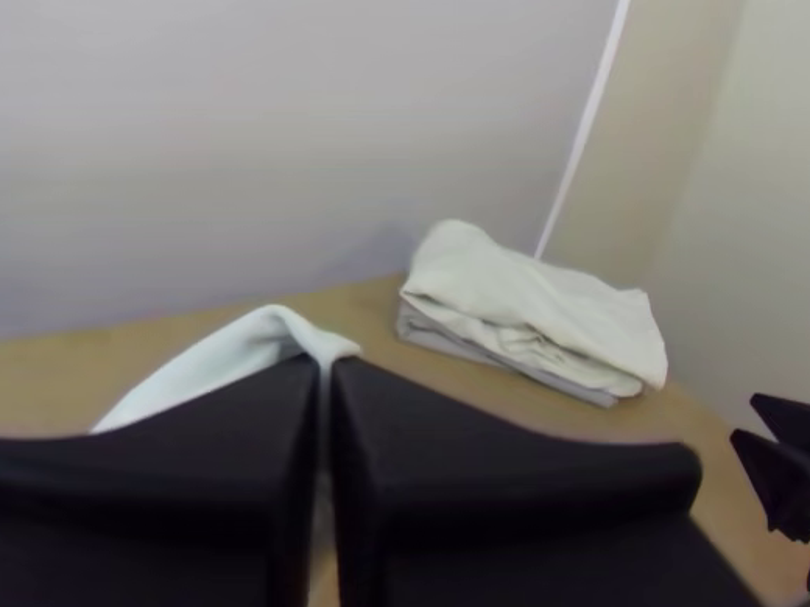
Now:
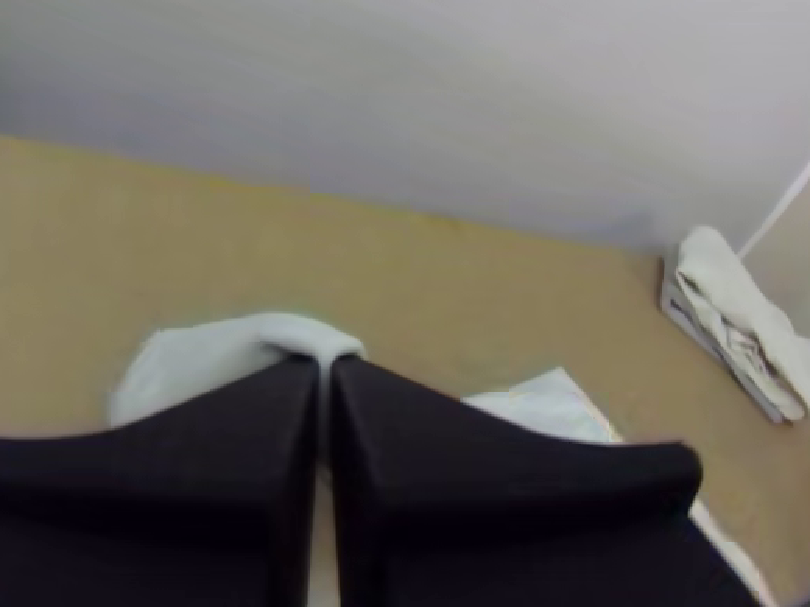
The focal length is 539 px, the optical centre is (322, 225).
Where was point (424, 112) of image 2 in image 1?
[50, 230]
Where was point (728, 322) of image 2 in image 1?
[492, 324]
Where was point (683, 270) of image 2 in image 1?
[409, 287]
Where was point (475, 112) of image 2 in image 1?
[105, 209]
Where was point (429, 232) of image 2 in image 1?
[64, 358]
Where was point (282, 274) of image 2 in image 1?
out of view
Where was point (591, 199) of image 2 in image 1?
[304, 240]
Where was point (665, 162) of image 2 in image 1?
[382, 167]
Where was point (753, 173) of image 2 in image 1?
[517, 131]
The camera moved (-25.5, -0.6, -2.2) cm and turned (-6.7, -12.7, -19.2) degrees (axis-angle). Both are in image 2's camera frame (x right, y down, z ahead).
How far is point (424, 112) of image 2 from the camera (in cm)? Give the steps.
Match in image 1: (50, 230)
Lens distortion: too large to triangulate
Depth ≈ 57.3 cm
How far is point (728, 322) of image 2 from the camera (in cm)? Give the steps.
Match in image 1: (492, 324)
Lens distortion: too large to triangulate
Depth ≈ 53.5 cm
